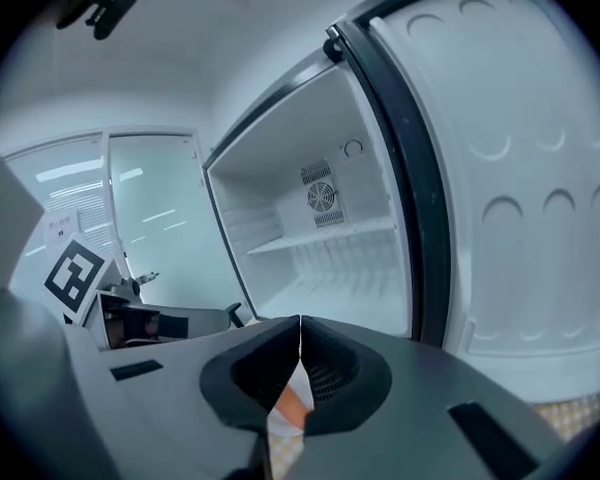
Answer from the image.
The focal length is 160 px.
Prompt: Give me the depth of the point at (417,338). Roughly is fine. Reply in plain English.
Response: Roughly 159 mm.

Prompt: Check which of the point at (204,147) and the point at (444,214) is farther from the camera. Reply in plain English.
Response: It would be the point at (204,147).

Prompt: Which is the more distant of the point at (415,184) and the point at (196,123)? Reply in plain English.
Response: Probably the point at (196,123).

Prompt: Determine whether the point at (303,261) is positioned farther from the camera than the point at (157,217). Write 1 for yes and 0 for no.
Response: 0

